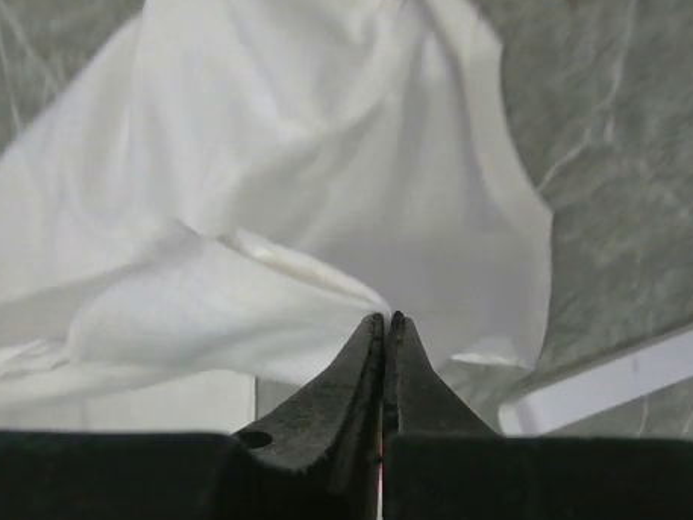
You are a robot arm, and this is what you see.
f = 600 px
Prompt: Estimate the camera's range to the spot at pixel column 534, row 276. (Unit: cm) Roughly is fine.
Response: 42

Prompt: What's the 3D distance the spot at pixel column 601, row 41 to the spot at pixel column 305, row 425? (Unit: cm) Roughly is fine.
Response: 42

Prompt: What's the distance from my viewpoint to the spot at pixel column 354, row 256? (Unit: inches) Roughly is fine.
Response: 17

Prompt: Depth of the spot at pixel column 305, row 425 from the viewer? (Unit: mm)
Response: 83

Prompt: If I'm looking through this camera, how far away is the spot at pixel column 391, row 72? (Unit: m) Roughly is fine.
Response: 0.44

